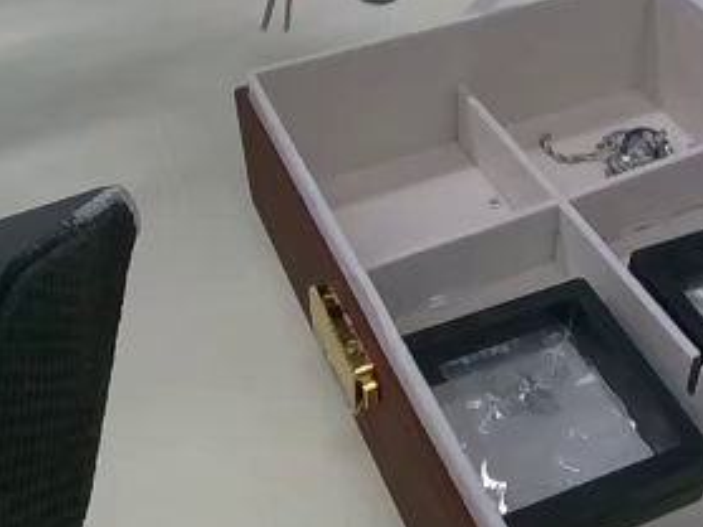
Pixel (379, 56) sits 34 cm from the camera.
Taking depth into account, pixel (306, 487) and pixel (379, 56) are 15 cm apart.
From the viewpoint of this photo, pixel (555, 414) is 28 cm away.
Judging by eye, pixel (427, 498) is 24 cm from the camera.
Going straight from pixel (298, 208) to pixel (61, 180) covers 13 cm.
